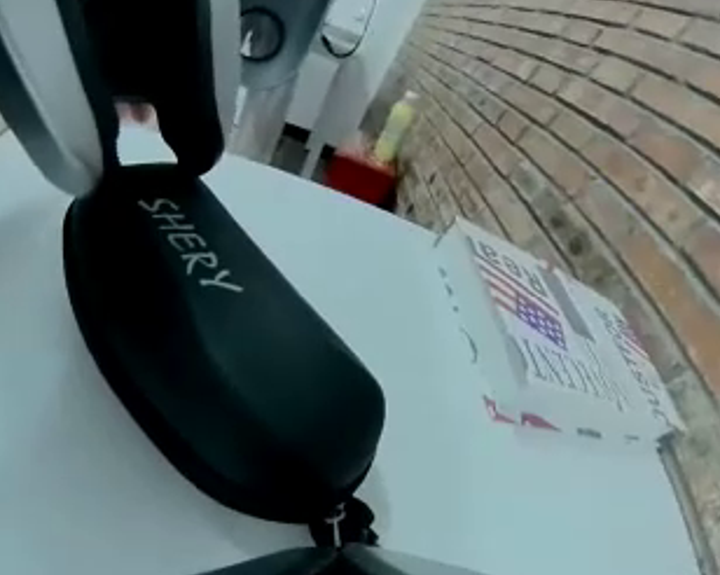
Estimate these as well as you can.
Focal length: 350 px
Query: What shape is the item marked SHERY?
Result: A long, rounded oval.
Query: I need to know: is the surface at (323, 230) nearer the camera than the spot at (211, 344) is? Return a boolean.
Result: false
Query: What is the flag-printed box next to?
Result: The flag-printed box is next to the brick wall.
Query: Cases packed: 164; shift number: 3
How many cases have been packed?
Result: 164 cases have been packed.
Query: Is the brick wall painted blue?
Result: No, the brick wall is not painted blue.
